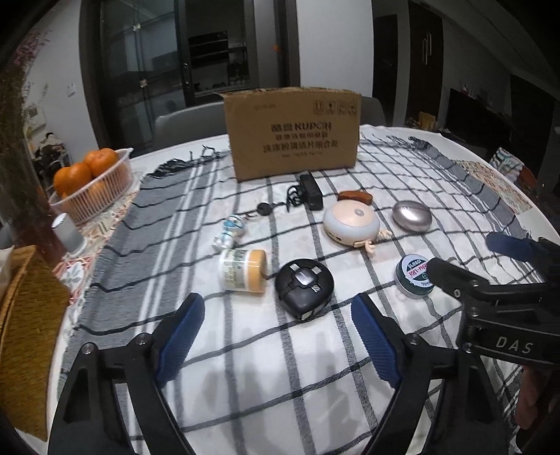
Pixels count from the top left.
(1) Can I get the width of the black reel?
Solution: 2.1 in wide.
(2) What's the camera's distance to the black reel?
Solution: Around 7.0 in.
